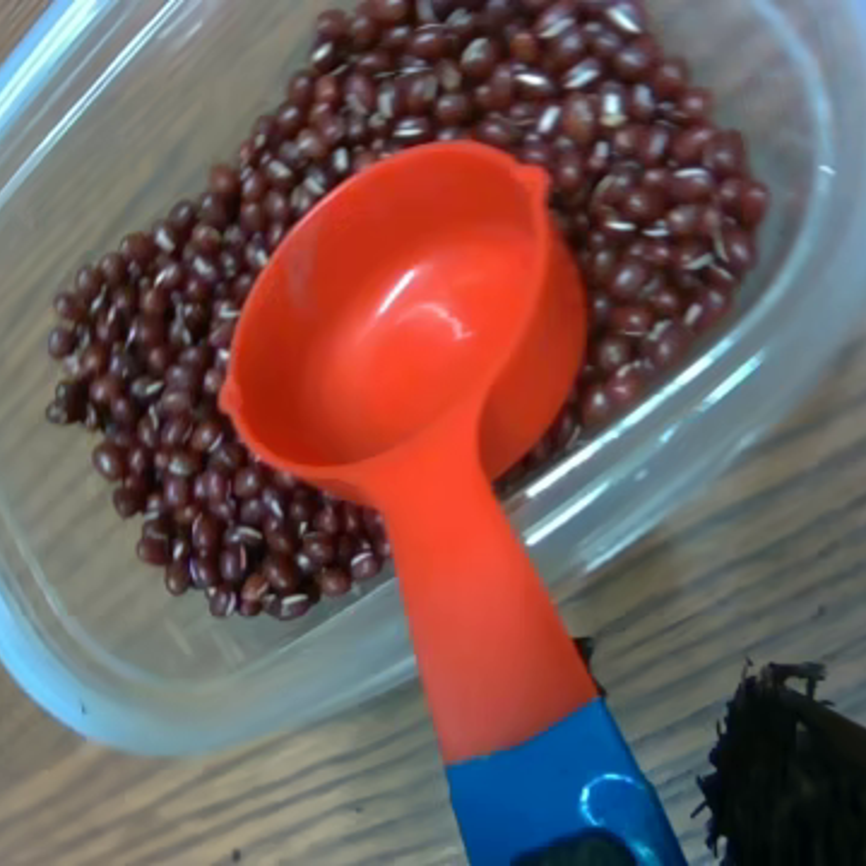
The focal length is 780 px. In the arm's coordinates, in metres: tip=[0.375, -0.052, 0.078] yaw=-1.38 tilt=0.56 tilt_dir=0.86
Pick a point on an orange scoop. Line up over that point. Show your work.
Orange scoop: at (412, 323)
Where the gripper would land: (394, 673)
Error right in the picture ≈ -0.010 m, after correcting for the viewing angle (in raw pixels, the point is right of the landing spot)
Error up in the picture ≈ 0.056 m
Picture right, in the arm's axes = (cos(yaw), sin(yaw)) = (cos(-1.38), sin(-1.38)) = (0.190, -0.982)
Picture up, in the arm's axes = (-sin(yaw), cos(yaw)) = (0.982, 0.190)
Move = error right * picture right + error up * picture up = -0.010 * (0.190, -0.982) + 0.056 * (0.982, 0.190) = (0.053, 0.020) m
Goal = tip + move = (0.375, -0.052) + (0.053, 0.020) = (0.428, -0.032) m
Length of the move = sqrt(0.053^2 + 0.020^2) = 0.057 m
Lined up already (within 0.02 m)? 0.057 >= 0.02, so no
